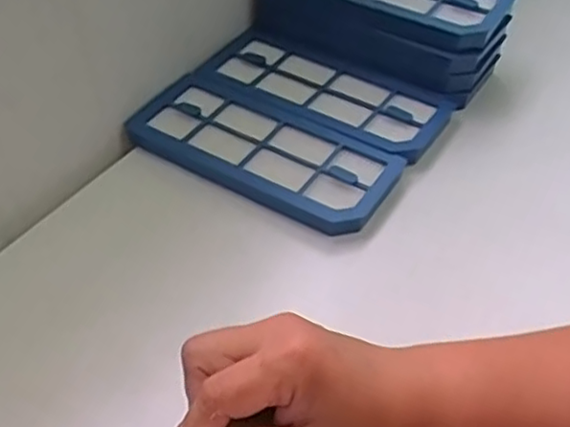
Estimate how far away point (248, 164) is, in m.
0.51
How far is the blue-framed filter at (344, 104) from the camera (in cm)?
56.4
